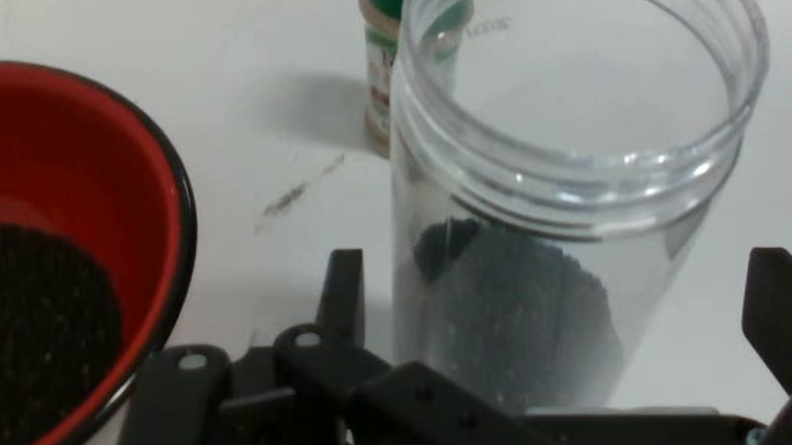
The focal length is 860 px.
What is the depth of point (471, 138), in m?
0.134
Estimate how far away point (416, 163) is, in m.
0.152
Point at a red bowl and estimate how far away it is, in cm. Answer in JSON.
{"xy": [59, 156], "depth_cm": 30.6}
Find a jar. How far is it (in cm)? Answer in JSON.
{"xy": [562, 166], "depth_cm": 13.0}
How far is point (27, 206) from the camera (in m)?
0.316
